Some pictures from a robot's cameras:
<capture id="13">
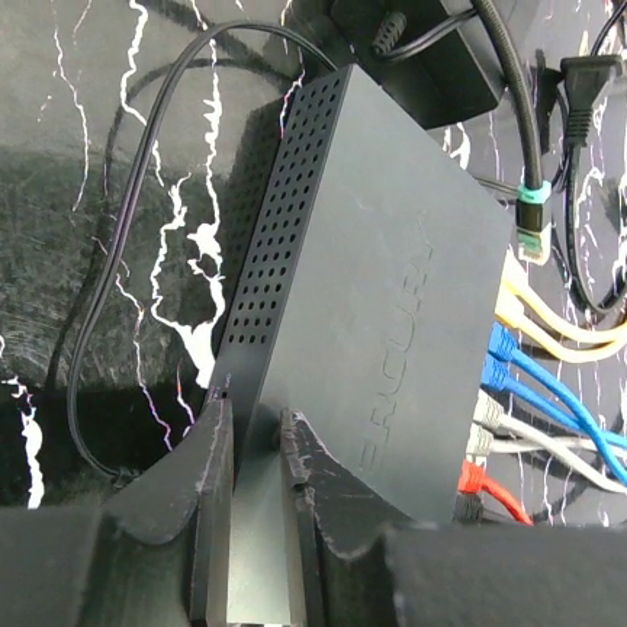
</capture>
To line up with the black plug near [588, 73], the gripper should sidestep right.
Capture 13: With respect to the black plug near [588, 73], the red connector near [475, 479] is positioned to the left in the frame.
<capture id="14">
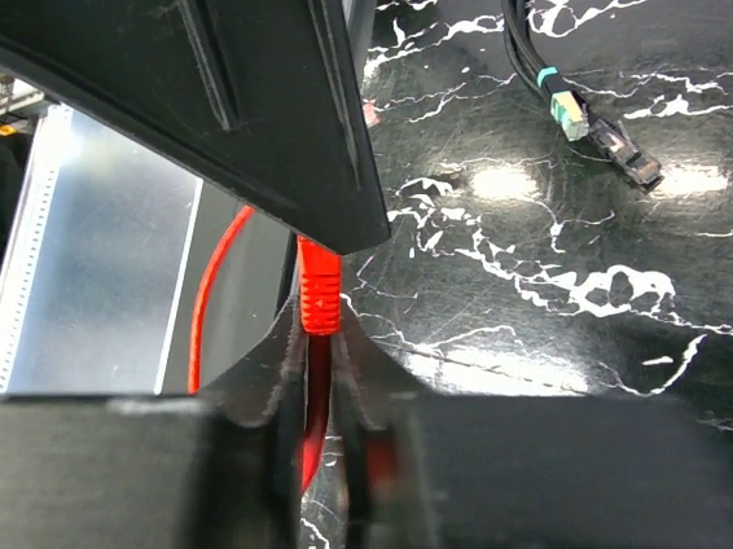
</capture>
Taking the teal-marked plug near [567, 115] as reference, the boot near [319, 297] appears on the left side in the photo.
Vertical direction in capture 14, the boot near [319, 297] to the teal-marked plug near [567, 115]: up.
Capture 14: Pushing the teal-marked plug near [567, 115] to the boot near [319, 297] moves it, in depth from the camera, closer
